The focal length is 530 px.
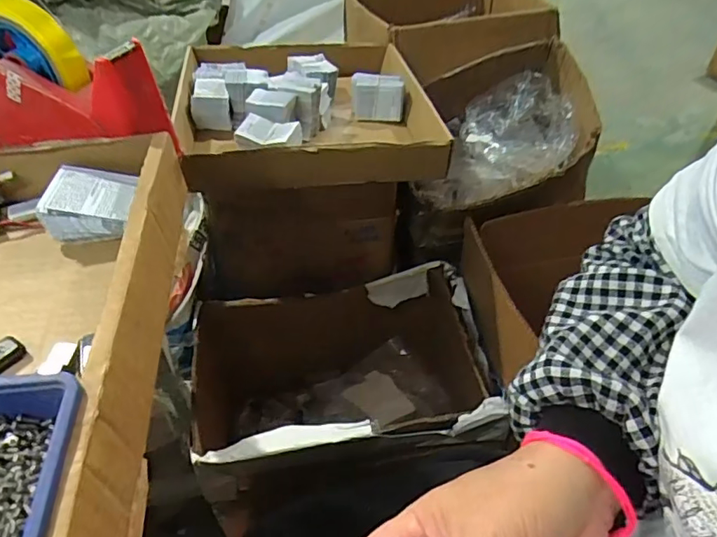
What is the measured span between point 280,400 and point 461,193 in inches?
20.55

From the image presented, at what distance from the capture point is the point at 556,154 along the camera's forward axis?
0.834m

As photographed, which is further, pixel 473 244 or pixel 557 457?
pixel 473 244

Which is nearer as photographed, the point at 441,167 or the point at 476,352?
the point at 441,167

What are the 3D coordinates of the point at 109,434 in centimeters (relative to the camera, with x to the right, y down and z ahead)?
(-11.4, 7.6, 24.1)

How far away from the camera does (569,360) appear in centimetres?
27.5

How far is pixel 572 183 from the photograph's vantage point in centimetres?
83.1

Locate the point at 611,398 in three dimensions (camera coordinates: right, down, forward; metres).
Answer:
(0.120, 0.062, 0.255)

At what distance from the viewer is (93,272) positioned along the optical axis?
0.372 metres

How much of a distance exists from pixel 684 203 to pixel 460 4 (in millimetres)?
1056

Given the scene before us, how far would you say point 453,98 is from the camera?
976 mm

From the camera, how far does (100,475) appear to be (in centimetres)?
22.9

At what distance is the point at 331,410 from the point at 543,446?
2.566 ft

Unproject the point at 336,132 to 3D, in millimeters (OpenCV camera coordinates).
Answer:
(-34, -211, 822)

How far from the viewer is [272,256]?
2.862 ft

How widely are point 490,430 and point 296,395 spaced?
16.79 inches

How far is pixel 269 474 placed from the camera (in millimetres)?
733

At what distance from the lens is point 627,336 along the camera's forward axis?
28.7 centimetres

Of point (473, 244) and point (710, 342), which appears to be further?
point (473, 244)

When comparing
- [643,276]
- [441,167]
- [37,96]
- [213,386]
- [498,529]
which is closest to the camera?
[498,529]

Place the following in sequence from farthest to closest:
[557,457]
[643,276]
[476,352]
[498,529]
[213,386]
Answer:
[213,386] → [476,352] → [643,276] → [557,457] → [498,529]

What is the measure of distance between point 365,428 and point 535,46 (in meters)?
0.680

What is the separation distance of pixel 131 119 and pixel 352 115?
49.9cm
